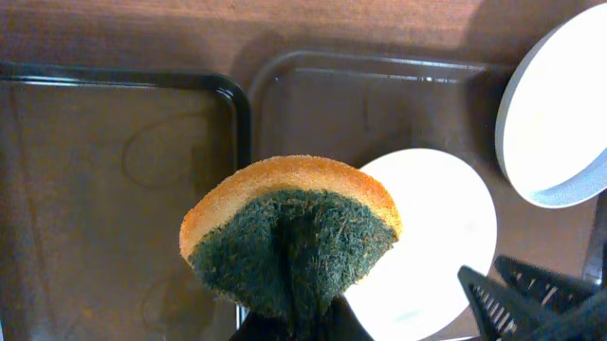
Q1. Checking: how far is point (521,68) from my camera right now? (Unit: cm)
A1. Maybe 26.7 cm.

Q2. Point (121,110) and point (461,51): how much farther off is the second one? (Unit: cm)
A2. My estimate is 6.1 cm.

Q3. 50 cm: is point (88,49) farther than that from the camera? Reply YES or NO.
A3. NO

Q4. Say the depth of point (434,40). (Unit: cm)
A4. I'd say 27.4 cm.

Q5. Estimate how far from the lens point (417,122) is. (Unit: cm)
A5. Its depth is about 28.3 cm.

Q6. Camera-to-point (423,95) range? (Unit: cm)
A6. 27.9 cm.

